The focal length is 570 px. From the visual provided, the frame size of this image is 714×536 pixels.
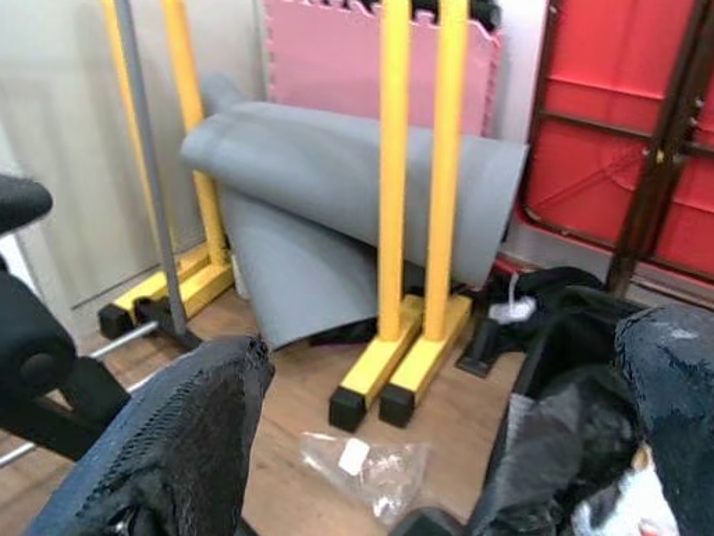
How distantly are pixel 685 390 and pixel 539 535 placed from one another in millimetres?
583

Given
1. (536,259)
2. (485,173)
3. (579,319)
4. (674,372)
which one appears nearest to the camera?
(674,372)

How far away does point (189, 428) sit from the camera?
0.075 meters

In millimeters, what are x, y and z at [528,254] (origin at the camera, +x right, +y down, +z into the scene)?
(365, -30, 1182)

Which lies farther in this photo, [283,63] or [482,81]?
[283,63]

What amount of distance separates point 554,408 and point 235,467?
635 mm

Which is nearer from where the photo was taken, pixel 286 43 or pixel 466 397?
pixel 466 397

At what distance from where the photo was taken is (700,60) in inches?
29.33

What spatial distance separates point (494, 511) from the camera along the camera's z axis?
0.580m

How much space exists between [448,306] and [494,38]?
19.92 inches

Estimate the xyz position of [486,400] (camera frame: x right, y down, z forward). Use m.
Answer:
(0.231, 0.234, 1.001)

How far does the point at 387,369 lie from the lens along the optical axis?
3.308 feet

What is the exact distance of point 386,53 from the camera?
765 millimetres

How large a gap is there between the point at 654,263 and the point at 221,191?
795 mm

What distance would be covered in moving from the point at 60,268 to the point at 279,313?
0.477 m

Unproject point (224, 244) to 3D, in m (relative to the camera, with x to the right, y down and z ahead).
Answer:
(-0.280, -0.051, 1.225)

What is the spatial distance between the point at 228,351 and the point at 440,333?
962 mm

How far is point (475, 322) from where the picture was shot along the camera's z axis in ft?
3.793

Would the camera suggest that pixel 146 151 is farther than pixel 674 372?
Yes

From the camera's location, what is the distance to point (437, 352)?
40.23 inches

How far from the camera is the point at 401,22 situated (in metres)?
0.737

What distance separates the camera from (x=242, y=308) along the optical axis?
1.213 metres

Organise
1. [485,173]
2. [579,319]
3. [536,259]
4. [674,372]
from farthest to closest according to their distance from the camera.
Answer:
[536,259] > [485,173] > [579,319] > [674,372]
